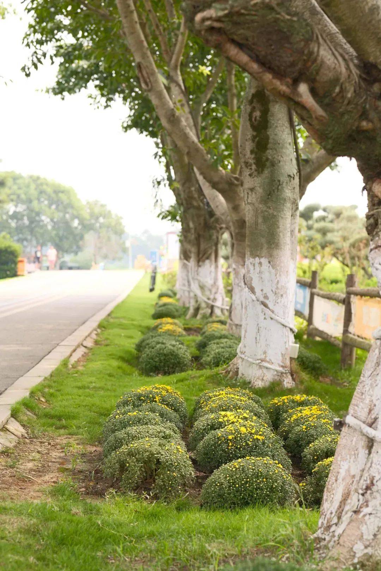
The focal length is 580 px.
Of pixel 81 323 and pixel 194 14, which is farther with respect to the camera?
pixel 81 323

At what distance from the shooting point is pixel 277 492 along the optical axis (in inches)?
155

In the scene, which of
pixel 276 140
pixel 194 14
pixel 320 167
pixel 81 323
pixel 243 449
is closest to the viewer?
pixel 194 14

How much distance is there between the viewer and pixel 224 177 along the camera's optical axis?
28.4 ft

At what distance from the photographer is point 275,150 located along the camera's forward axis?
282 inches

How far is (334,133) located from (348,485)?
75.8 inches

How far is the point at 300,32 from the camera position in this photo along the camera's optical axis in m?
2.89

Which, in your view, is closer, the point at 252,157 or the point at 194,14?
the point at 194,14

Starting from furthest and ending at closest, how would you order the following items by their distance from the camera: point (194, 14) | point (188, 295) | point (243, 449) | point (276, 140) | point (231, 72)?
point (188, 295) → point (231, 72) → point (276, 140) → point (243, 449) → point (194, 14)

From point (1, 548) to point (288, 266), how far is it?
523cm

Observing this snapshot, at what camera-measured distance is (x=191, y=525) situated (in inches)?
134

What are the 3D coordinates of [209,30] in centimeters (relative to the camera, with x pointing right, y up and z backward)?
(10, 129, -294)

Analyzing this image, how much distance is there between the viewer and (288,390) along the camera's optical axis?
7066 millimetres

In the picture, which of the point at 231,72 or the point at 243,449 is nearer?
the point at 243,449

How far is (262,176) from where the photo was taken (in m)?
7.17

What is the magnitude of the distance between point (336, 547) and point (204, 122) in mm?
12772

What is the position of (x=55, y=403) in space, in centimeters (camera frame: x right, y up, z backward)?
(-154, -135, -661)

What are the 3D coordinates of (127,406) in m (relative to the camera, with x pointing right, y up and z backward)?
(-0.60, -1.15, -5.48)

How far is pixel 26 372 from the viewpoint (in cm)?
786

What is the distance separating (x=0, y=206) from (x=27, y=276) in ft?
27.3

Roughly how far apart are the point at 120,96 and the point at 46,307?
6659 mm

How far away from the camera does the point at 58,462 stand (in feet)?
16.3

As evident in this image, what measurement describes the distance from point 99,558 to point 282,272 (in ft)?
15.9
